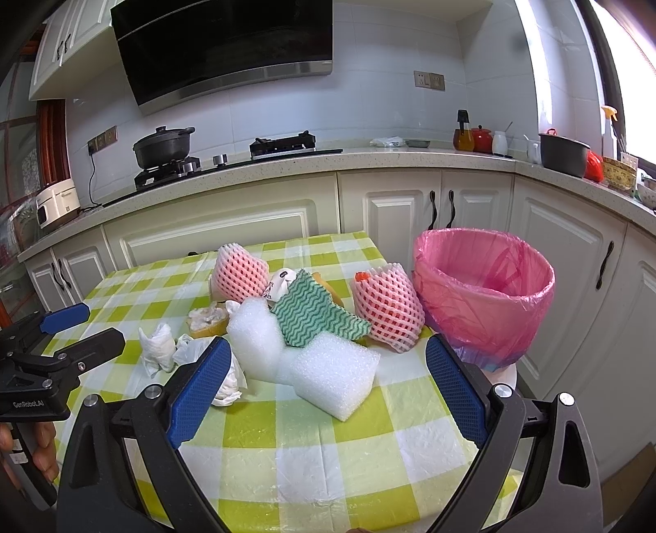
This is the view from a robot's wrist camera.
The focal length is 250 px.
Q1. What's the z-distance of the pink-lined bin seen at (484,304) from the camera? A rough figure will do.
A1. around 25 cm

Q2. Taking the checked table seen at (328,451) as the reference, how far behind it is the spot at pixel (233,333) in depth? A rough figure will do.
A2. around 4 cm

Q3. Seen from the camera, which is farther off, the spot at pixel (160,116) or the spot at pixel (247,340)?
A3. the spot at pixel (160,116)

